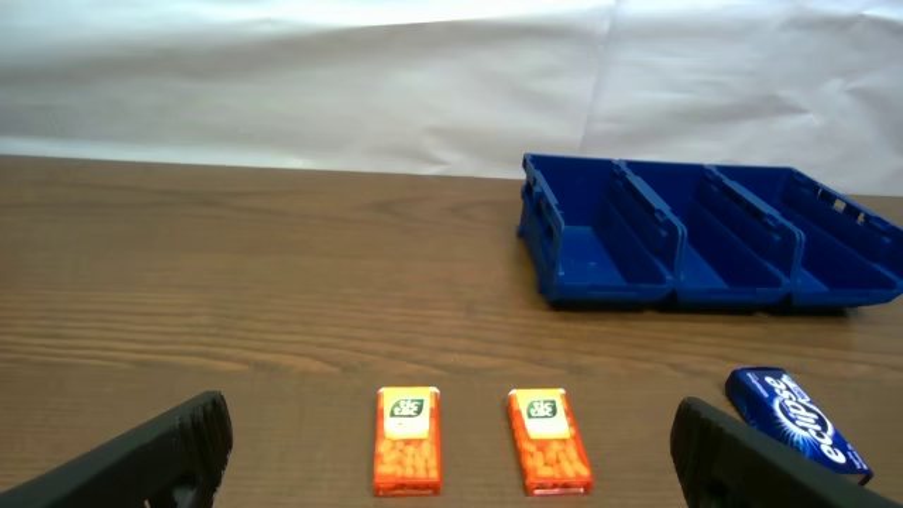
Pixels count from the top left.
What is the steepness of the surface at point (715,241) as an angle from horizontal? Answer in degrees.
88
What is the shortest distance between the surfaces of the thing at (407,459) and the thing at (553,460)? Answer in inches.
1.7
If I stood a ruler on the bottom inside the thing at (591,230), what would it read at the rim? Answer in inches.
3.1
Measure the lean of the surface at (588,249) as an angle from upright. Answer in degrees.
88
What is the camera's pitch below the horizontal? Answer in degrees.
33
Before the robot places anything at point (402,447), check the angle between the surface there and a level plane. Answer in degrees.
2
